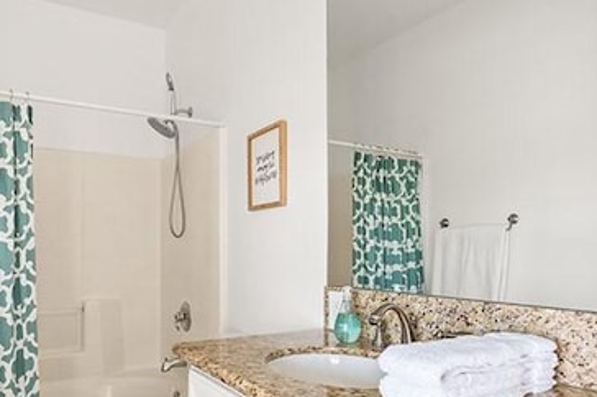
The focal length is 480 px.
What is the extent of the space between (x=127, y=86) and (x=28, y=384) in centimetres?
199

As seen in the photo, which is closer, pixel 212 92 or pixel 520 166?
pixel 520 166

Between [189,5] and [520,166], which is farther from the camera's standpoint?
[189,5]

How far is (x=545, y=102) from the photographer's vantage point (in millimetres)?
1141

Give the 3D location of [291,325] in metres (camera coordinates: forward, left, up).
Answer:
(1.80, 0.03, -0.49)

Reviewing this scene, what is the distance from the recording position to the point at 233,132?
7.62 feet

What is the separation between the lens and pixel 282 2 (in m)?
1.99

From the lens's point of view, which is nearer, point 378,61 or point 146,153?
point 378,61

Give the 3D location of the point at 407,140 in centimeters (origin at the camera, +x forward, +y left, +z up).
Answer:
(147, -32, 17)

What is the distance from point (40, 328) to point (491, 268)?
2.59 meters

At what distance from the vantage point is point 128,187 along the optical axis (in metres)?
3.10

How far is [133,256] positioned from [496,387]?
8.70 feet

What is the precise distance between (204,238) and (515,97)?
175cm

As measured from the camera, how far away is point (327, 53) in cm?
172

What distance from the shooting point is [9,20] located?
2.81 metres

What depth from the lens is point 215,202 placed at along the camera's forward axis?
2416 millimetres

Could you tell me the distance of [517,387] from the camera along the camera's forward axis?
2.95ft

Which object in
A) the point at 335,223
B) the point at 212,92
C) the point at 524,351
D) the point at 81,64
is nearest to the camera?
the point at 524,351

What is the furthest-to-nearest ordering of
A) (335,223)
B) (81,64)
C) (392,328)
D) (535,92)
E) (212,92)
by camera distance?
1. (81,64)
2. (212,92)
3. (335,223)
4. (392,328)
5. (535,92)

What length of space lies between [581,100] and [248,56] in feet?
4.80

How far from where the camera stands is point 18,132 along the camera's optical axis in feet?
6.59

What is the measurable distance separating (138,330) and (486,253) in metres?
2.47

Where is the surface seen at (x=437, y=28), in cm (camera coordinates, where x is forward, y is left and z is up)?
(142, -38, 47)
